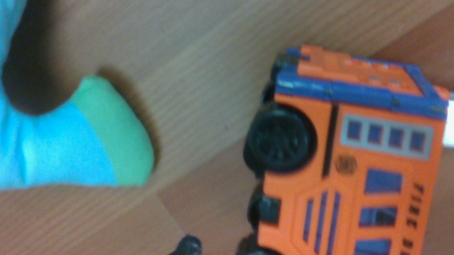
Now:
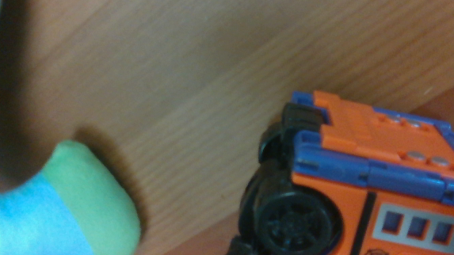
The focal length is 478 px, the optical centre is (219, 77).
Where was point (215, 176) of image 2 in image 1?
[219, 108]
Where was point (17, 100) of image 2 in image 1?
[46, 43]
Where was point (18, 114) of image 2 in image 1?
[47, 56]
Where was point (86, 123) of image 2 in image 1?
[107, 63]
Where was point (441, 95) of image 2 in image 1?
[411, 30]
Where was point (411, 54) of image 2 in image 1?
out of view
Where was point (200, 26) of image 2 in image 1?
out of view
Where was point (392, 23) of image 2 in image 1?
out of view
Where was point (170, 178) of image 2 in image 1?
[180, 111]
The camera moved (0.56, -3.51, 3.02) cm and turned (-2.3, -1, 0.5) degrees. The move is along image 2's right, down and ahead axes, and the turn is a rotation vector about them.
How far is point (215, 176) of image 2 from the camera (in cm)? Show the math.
In image 1: (219, 108)
Lens distortion: small
Corrected for the turn = (219, 108) rotated by (2.3, 1, -0.5) degrees = (228, 89)
Disparity in y = 89 - 176 = -87 px
Pixels from centre = 89 - 77 = 12 px
Depth = (focal length · move down - pixels from centre · move ahead) / disparity = (478 · (-3.51) - 12 · 3.02) / (-87) = (-1677.78 - 36.24) / (-87) = -1714.02 / (-87) = 19.7 cm
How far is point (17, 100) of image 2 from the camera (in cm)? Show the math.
In image 1: (46, 43)
Lens distortion: small
Corrected for the turn = (46, 43) rotated by (2.3, 1, -0.5) degrees = (54, 25)
Disparity in y = 25 - 100 = -75 px
Pixels from centre = 25 - 77 = -52 px
Depth = (focal length · move down - pixels from centre · move ahead) / disparity = (478 · (-3.51) - (-52) · 3.02) / (-75) = (-1677.78 - (-157.04)) / (-75) = -1520.74 / (-75) = 20.3 cm
